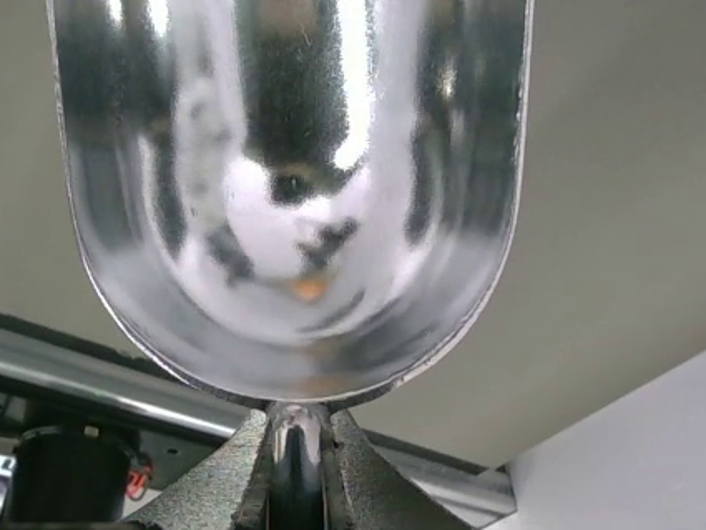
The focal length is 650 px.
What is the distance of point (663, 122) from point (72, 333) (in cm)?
26.7

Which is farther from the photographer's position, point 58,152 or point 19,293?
point 19,293

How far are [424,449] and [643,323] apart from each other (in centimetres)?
17.7

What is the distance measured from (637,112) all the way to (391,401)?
0.20 meters

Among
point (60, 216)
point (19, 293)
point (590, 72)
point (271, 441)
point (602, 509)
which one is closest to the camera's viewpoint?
point (271, 441)

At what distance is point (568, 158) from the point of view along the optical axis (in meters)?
0.25

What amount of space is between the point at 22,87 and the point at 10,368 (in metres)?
0.17

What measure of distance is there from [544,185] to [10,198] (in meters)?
0.21

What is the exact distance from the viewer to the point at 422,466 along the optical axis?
0.46m

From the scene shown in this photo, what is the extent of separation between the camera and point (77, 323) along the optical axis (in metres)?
0.30

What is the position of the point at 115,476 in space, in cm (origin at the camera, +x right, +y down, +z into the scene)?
(-12.9, 11.5, 34.0)

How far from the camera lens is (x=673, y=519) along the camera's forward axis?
1.252 feet

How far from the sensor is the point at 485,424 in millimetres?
393

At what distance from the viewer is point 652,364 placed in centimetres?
35.6

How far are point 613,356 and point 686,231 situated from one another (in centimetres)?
8.9

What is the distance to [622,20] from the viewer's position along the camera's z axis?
0.698 feet

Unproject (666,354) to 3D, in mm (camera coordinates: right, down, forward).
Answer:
(166, 48, 350)

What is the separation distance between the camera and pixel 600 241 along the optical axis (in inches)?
11.18

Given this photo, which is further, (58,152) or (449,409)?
(449,409)

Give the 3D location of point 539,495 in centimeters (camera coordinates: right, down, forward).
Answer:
(13.5, 16.8, 46.8)

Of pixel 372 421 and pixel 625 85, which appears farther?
pixel 372 421

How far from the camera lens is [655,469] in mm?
402

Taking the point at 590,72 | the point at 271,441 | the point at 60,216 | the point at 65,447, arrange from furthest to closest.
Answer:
the point at 65,447
the point at 60,216
the point at 590,72
the point at 271,441
